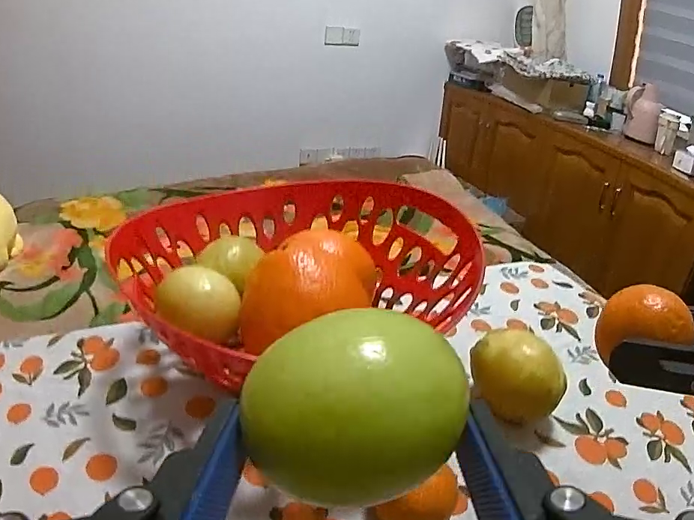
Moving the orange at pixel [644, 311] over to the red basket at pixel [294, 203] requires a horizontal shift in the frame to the left.
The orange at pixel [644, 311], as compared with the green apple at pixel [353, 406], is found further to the right in the image.
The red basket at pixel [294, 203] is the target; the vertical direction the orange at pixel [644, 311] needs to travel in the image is up.
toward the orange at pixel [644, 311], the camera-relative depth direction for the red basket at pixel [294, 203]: closer
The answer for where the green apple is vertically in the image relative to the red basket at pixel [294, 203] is down.
